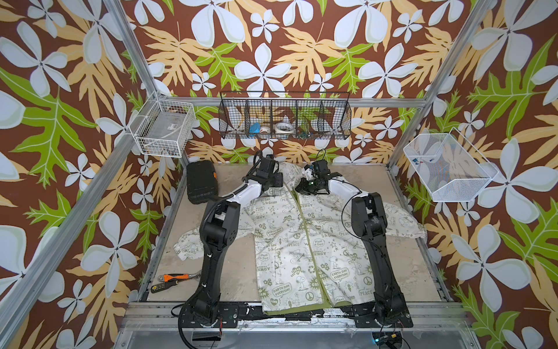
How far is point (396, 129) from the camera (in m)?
1.092
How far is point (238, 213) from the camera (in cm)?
60.5
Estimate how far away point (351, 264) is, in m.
0.870
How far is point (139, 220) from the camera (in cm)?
83.5
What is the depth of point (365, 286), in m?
0.818
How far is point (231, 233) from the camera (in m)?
0.592
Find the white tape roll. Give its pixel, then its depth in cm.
(280, 127), 100.3 cm
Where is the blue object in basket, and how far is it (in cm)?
(255, 128), 95.2 cm
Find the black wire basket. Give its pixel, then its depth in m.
(288, 115), 1.003 m
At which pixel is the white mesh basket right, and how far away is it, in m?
(440, 159), 0.892 m
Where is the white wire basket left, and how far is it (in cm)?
(163, 126), 87.3 cm
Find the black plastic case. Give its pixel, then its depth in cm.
(201, 176), 110.6 cm
